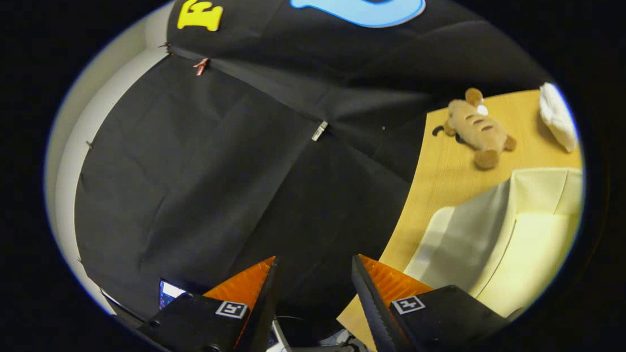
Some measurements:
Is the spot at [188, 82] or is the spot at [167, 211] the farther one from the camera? spot at [188, 82]
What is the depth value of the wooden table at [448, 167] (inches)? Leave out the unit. 15.8
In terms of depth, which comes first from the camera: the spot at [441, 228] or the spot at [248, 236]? spot at [441, 228]
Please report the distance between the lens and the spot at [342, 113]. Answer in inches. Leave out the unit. 29.9
